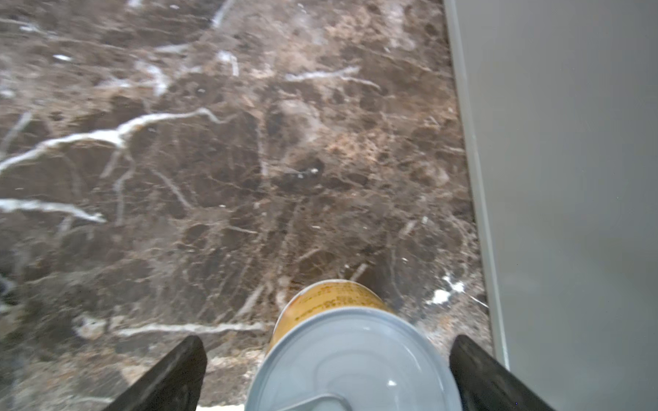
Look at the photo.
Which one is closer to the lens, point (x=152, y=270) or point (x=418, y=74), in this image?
point (x=152, y=270)
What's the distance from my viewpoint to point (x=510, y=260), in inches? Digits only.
5.9
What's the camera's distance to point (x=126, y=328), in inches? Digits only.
5.3
